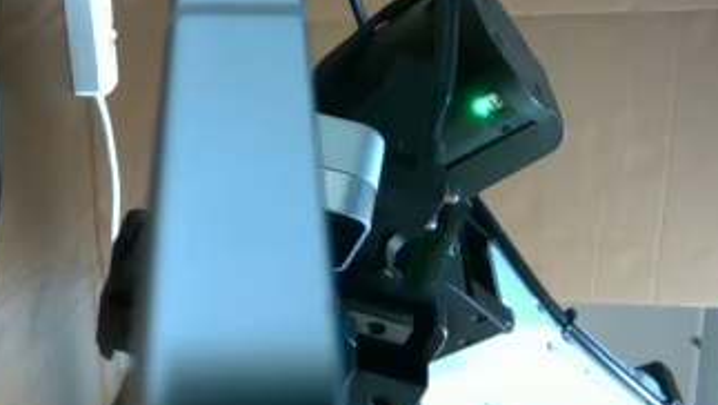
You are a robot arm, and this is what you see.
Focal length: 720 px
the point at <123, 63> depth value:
725 millimetres
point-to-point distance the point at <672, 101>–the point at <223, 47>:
1019 millimetres
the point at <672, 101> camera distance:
1007 millimetres
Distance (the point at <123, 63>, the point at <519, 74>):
569 millimetres
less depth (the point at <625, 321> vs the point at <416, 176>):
the point at <416, 176>
